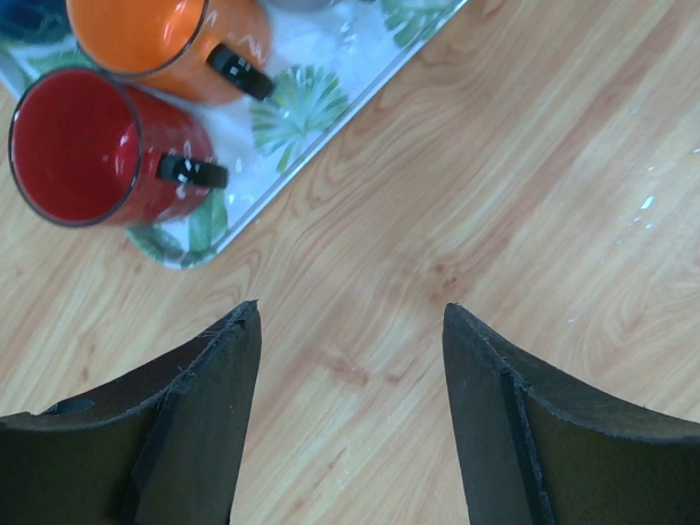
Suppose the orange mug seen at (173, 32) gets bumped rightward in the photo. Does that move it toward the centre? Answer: yes
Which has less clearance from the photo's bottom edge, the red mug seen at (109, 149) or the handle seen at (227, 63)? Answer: the red mug
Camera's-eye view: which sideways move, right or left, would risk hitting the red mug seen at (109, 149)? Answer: left
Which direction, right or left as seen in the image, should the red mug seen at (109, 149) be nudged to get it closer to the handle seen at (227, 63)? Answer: right
